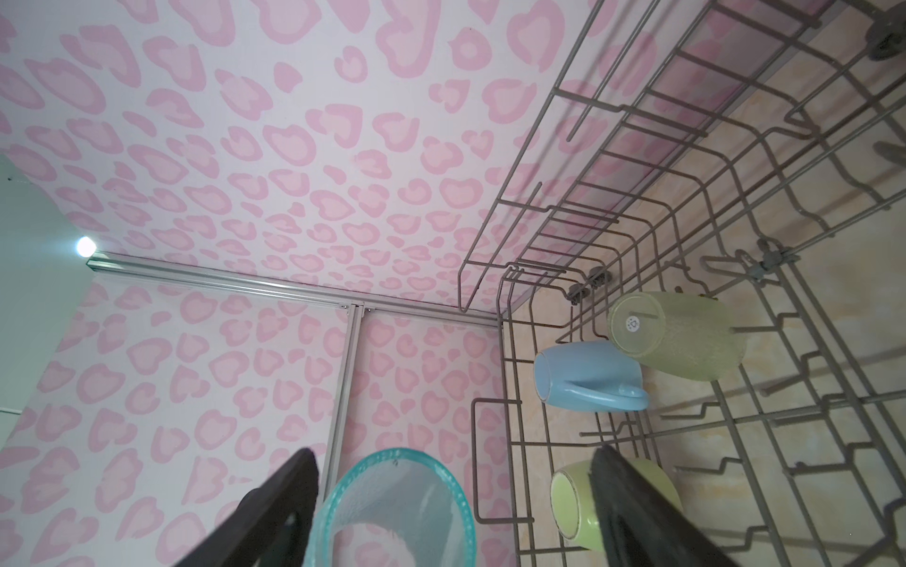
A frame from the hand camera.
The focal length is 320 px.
**How far do you have to raise or lower the gripper, in its own frame, to point straight at the beige cup seen at [571, 487]? (in meters) Roughly is fine. Answer in JSON. Use signs: + is up.**
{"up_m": -0.22}

**gripper has to go left to reach the light-blue mug? Answer in JSON.**
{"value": false}

**tcp to the light-blue mug along the approach axis, how far
(in meters) Roughly is fine. Answer in JSON.**
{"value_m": 0.21}

**Which way to the beige cup seen at [571, 487] from the tool tip, left or right? Answer in JSON.**
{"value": "right"}

